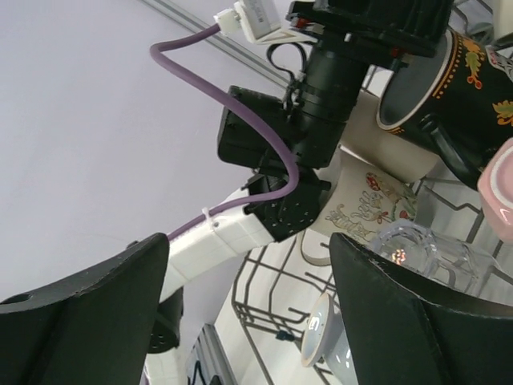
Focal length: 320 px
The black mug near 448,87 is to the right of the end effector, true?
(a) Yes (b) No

a

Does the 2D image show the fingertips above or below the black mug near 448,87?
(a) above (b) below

b

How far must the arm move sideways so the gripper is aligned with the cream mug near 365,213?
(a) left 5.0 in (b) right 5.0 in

b

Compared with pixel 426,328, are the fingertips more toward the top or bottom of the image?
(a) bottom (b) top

b

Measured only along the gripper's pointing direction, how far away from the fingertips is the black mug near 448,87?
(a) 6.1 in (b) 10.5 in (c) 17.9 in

a

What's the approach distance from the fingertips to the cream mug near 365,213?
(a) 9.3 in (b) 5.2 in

b

